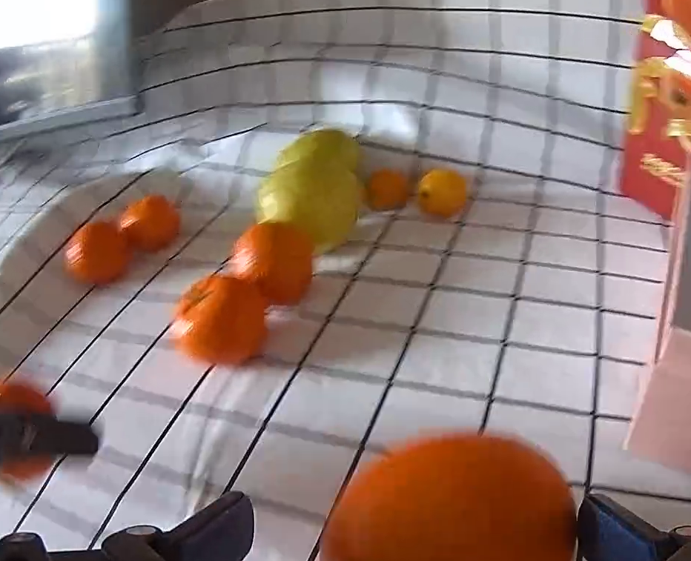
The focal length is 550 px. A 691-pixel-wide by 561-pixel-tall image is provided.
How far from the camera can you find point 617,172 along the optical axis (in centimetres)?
38.6

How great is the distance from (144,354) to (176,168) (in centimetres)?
22.9

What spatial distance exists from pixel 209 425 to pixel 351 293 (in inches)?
4.53

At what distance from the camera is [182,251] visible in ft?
1.310

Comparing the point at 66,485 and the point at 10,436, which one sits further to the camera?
the point at 66,485

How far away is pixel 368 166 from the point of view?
16.44 inches

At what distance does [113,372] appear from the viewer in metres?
0.294

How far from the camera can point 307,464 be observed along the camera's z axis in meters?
0.223

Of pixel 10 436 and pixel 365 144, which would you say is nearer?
pixel 10 436

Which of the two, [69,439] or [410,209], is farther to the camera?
[410,209]

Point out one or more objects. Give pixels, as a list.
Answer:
- larger blurred round orange (449, 539)

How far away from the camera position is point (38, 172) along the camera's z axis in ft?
1.852

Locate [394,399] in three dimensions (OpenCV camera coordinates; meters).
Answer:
(0.022, 0.054, 0.248)

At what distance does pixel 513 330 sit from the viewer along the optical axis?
0.904 feet

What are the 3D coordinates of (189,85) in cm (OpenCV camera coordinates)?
(-15.0, -18.7, 49.0)

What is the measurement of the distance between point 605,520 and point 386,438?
138mm

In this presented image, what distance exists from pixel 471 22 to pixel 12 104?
1.453 ft

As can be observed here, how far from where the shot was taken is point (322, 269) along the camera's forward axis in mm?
347
